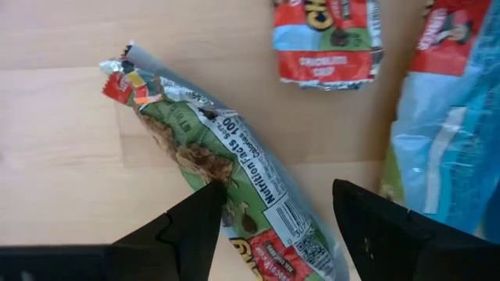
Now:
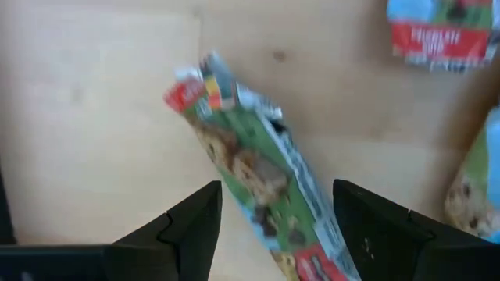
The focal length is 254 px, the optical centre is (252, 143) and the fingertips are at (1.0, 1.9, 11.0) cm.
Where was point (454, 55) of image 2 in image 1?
[344, 76]
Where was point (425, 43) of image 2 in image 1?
[314, 68]
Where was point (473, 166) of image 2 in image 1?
[388, 175]
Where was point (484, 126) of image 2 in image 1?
[390, 139]
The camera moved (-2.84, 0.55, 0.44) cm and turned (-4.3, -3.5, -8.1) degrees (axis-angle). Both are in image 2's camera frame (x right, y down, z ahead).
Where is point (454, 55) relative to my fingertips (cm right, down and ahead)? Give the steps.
Match in image 1: (344, 76)
Lens distortion: small
Corrected for the turn = (344, 76) rotated by (4.3, 3.5, 8.1) degrees = (375, 69)
Disparity in x = 375 − 454 = -79 px
Pixels from centre = 375 − 252 = 123 px
Depth = (focal length × move right − pixels from centre × move ahead) / disparity = (254 × (-2.84) − 123 × 0.44) / (-79) = (-721.36 − 54.12) / (-79) = -775.48 / (-79) = 9.8 cm
Right of the camera = (x − centre x) × depth / focal length = (454 − 252) × 9.8 / 254 = 7.8 cm
Down from the camera = (y − centre y) × depth / focal length = (55 − 143) × 9.8 / 254 = -3.4 cm
Offset = (right, down, depth) − fingertips = (7.8, -3.4, 9.8) − (1.0, 1.9, 11.0) = (6.8, -5.3, -1.2) cm
Would the fingertips close on that exact spot? no
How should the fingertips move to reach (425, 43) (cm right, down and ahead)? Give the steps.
Match in image 1: (314, 68)
Lens distortion: small
Corrected for the turn = (314, 68) rotated by (4.3, 3.5, 8.1) degrees = (344, 56)
Disparity in x = 344 − 425 = -81 px
Pixels from centre = 344 − 252 = 92 px
Depth = (focal length × move right − pixels from centre × move ahead) / disparity = (254 × (-2.84) − 92 × 0.44) / (-81) = (-721.36 − 40.48) / (-81) = -761.84 / (-81) = 9.4 cm
Right of the camera = (x − centre x) × depth / focal length = (425 − 252) × 9.4 / 254 = 6.4 cm
Down from the camera = (y − centre y) × depth / focal length = (43 − 143) × 9.4 / 254 = -3.7 cm
Offset = (right, down, depth) − fingertips = (6.4, -3.7, 9.4) − (1.0, 1.9, 11.0) = (5.4, -5.6, -1.6) cm
Would the fingertips close on that exact spot? no
